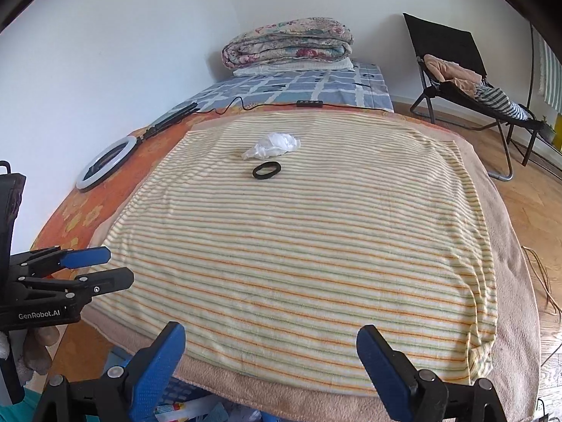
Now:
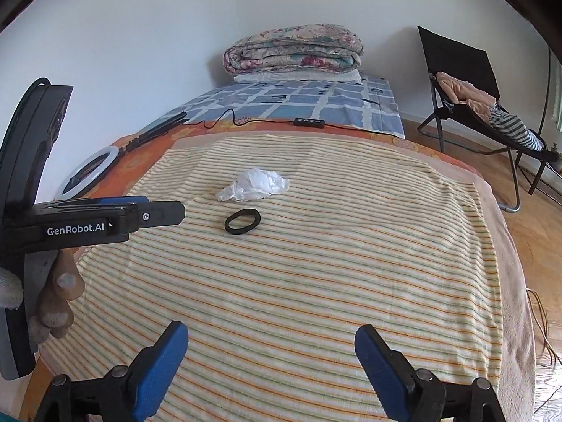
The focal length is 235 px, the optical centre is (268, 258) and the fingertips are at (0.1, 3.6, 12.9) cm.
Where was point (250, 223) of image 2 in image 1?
[273, 170]
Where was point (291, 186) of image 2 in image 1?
[301, 145]
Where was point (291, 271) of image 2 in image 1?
[310, 197]
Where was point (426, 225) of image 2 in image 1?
[411, 166]
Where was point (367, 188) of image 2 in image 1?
[362, 145]
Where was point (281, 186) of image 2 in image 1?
[294, 144]
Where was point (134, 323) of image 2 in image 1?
[180, 249]
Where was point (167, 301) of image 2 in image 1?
[210, 228]
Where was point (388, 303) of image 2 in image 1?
[387, 214]
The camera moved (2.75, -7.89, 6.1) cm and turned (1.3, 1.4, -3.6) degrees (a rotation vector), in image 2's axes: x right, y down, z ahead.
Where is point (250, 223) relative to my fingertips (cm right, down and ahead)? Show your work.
Same point in image 1: (273, 170)
Lens distortion: too large to triangulate
Estimated depth ≈ 27.0 cm
Right of the camera ≈ -2.2 cm
Down from the camera ≈ -4.1 cm
From the fingertips = (right, down, depth) - fingertips = (-2.2, -4.1, 27.0) - (0.1, 3.6, 12.9) = (-2.3, -7.7, 14.1) cm
Between the fingers? no
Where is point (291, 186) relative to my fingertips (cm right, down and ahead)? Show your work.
Same point in image 1: (301, 145)
Lens distortion: too large to triangulate
Estimated depth ≈ 30.2 cm
Right of the camera ≈ 3.0 cm
Down from the camera ≈ -9.7 cm
From the fingertips = (right, down, depth) - fingertips = (3.0, -9.7, 30.2) - (0.1, 3.6, 12.9) = (2.9, -13.3, 17.3) cm
Between the fingers? no
